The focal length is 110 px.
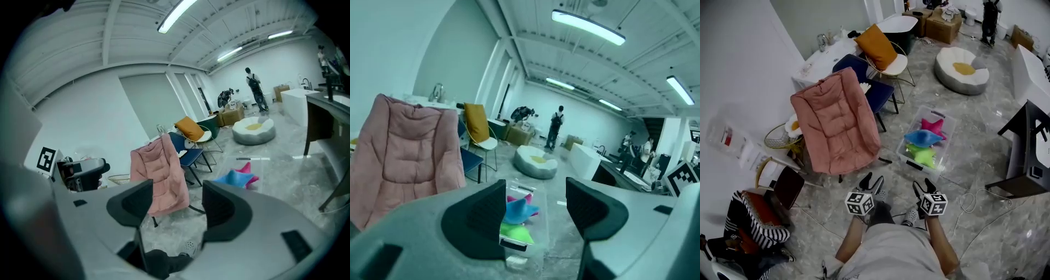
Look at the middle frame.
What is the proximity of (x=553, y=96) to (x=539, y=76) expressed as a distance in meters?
1.081

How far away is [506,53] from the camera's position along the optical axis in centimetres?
250.8

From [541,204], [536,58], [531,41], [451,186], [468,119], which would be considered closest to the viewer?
[451,186]

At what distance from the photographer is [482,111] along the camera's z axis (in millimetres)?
1431

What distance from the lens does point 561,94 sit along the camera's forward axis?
443.5 centimetres

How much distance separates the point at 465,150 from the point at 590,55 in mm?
2964

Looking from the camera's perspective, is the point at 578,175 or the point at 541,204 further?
the point at 578,175

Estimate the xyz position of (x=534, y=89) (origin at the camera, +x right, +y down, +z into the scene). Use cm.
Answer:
(42.7, -229.8, 461.7)

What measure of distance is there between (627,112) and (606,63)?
136.11 inches

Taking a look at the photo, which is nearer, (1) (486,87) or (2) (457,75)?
(2) (457,75)

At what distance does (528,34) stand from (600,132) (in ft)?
15.719

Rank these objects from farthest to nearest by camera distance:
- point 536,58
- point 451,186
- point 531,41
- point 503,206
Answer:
point 536,58 → point 531,41 → point 451,186 → point 503,206

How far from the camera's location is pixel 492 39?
173.6cm

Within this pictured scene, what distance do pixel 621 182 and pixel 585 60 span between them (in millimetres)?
2907

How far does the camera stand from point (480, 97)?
2287mm

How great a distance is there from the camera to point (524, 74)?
415.0cm

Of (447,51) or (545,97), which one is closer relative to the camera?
(447,51)

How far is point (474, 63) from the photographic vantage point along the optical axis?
168.1 centimetres

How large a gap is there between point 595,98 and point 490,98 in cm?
416.4

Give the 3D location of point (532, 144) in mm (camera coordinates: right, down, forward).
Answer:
(264, 155, 3821)

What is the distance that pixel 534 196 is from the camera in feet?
3.651

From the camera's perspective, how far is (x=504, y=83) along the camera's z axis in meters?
3.144

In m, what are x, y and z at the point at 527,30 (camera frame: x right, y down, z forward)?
(0.009, -2.503, 1.785)
